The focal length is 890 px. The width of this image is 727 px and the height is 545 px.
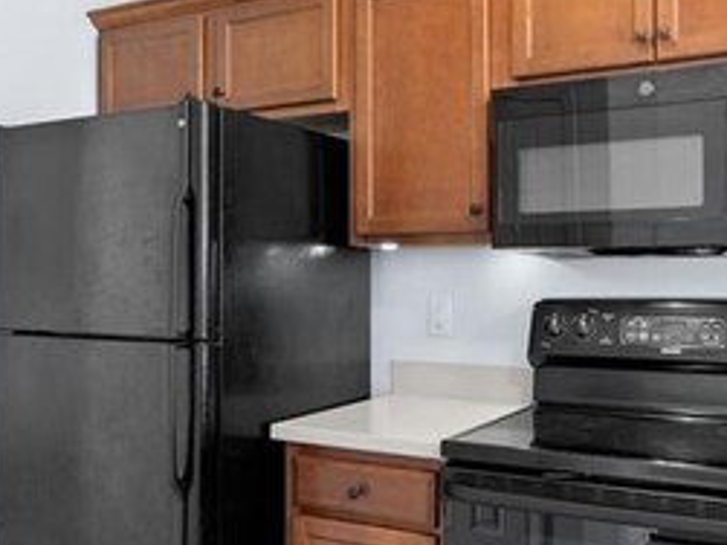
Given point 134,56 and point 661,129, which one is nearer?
point 661,129

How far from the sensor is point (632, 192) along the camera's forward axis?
2.10m

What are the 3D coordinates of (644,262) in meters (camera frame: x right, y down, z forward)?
(0.77, -0.03, 2.45)

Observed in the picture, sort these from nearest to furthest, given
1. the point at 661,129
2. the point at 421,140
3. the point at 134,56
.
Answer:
the point at 661,129 → the point at 421,140 → the point at 134,56

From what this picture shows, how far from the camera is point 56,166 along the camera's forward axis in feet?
7.73

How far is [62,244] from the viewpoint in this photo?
2340 millimetres

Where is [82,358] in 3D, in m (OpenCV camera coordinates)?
(-0.72, 0.22, 2.29)

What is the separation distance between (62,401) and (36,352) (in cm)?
16

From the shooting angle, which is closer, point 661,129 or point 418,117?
point 661,129

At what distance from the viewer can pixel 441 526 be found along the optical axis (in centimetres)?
201

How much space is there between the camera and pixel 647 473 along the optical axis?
1.74m

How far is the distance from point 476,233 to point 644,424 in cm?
63

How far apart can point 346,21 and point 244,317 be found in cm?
90

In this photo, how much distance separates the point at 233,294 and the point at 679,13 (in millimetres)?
1248

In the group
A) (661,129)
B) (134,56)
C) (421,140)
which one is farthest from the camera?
(134,56)

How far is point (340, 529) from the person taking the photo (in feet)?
7.16

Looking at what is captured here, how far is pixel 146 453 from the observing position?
217cm

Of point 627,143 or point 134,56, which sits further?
point 134,56

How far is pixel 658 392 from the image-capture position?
2.28 m

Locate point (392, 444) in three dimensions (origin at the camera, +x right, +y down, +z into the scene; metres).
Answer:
(0.07, 0.40, 2.08)

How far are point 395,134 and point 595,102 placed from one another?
1.87 ft

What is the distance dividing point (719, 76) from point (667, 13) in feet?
0.74

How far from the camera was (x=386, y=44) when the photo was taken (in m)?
2.48
